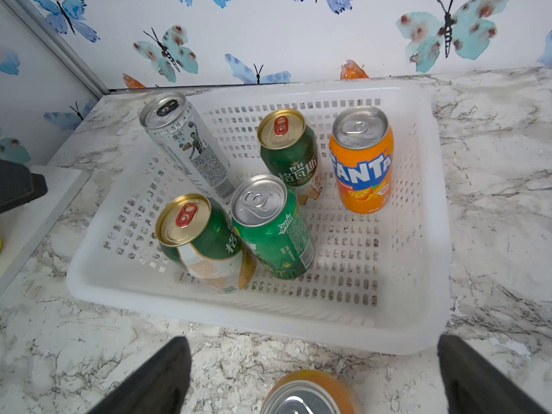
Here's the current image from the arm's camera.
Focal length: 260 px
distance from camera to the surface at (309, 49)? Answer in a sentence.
The estimated depth of the surface at (309, 49) from the camera is 0.465m.
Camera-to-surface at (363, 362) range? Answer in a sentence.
The surface at (363, 362) has a depth from the camera of 0.250m.
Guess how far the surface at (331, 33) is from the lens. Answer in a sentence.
In this image, the depth of the surface at (331, 33) is roughly 0.433m.
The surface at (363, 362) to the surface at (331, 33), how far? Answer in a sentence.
The surface at (331, 33) lies at a distance from the surface at (363, 362) of about 0.456m.
